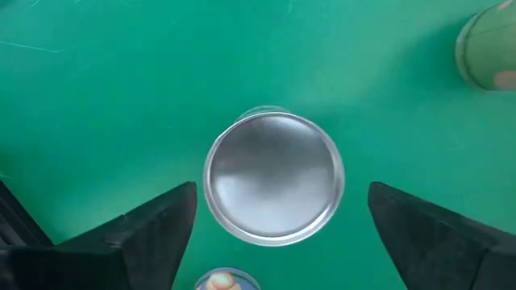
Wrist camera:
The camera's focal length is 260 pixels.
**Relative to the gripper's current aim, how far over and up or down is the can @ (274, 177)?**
left by 0.4 centimetres, up by 0.8 centimetres

